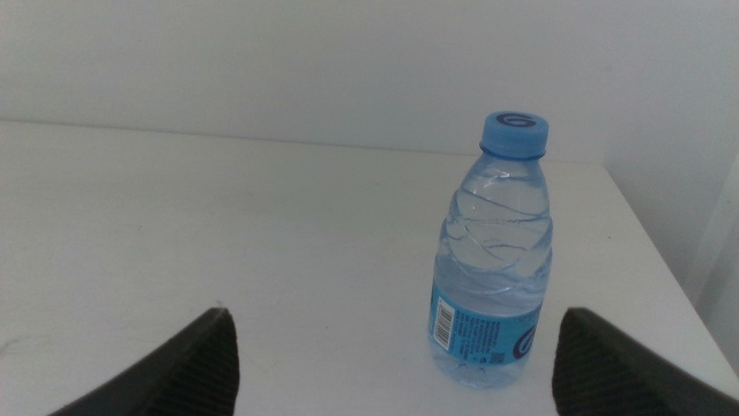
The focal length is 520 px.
The distance between the lens and the surface at x=58, y=261 is 40.3cm.
The range offset of the surface at x=622, y=86 beyond the surface at x=340, y=234 is 10.6cm.
In this image, the depth of the surface at x=156, y=164 is roughly 55.2cm.
From the surface at x=698, y=298 to the surface at x=156, y=164 it is 64.7cm.
Seen from the camera, the surface at x=66, y=128 lies at a depth of 61.1cm.
